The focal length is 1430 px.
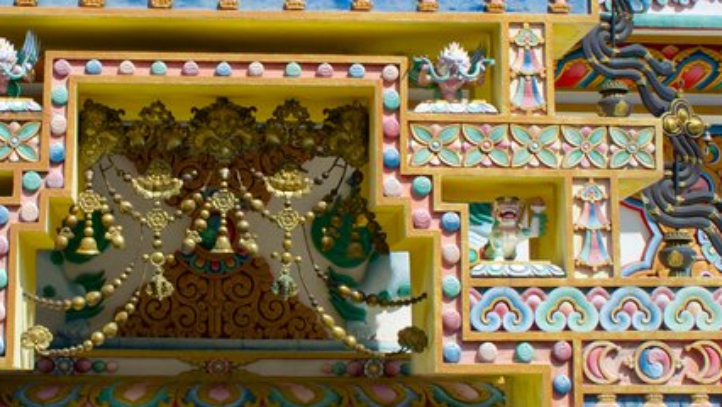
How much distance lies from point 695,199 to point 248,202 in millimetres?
3512

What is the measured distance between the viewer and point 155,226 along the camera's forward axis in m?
10.1

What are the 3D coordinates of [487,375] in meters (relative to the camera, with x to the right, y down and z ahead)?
(0.84, 1.15, 9.76)

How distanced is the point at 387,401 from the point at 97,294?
2.34m

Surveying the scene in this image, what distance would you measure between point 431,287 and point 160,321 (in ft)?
9.41

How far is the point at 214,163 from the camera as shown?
1034cm

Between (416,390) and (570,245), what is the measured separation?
182 centimetres

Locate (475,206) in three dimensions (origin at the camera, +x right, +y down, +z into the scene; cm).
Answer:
(83, 2, 1063)

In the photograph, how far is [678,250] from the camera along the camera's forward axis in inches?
418

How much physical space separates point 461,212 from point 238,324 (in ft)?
9.12

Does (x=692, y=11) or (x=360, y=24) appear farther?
(x=692, y=11)

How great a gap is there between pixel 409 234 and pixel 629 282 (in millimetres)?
1474

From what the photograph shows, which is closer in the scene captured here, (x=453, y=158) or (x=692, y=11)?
(x=453, y=158)

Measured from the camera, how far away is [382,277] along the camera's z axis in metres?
11.7

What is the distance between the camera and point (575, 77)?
1266cm

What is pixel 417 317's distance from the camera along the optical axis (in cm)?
1034

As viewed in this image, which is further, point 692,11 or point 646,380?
point 692,11

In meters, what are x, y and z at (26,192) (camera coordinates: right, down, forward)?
(-2.23, -0.07, 9.36)

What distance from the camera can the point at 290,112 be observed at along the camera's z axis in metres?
10.1

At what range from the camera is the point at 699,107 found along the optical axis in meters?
13.2

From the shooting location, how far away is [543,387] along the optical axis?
31.5 feet
